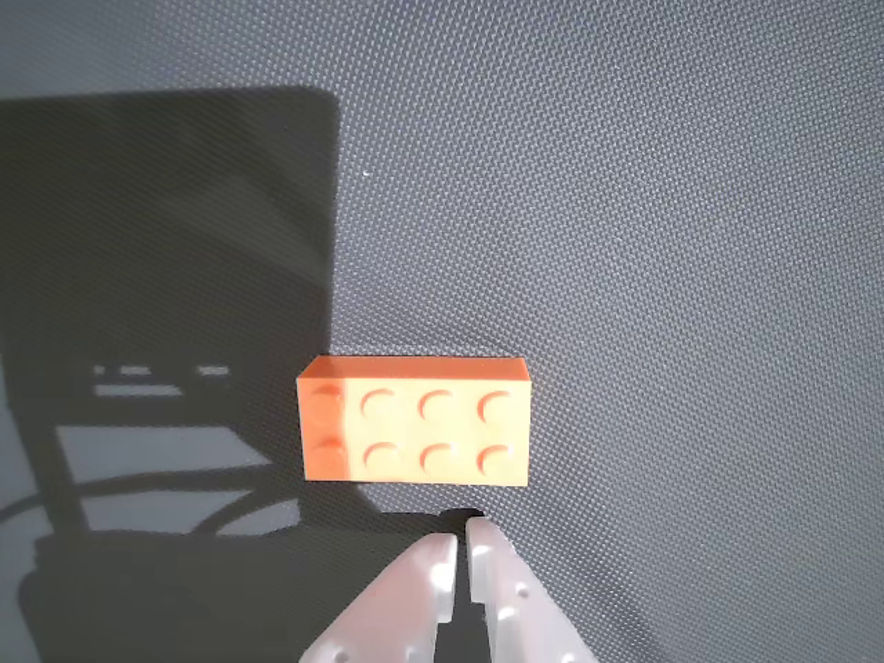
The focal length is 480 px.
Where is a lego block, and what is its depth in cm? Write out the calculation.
Position in the image: (419, 420)
Opposite edges: (301, 418), (529, 422)
Size in pixels = √((529 - 301)² + (422 - 418)²) = 228 px
Real size ≈ 3.5 cm
Distance from the camera = focal length × real size / size in pixels = 480 × 3.5 / 228 = 7.4 cm
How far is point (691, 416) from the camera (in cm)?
8.0
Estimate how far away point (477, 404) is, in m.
0.073
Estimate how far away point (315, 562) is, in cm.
9.2
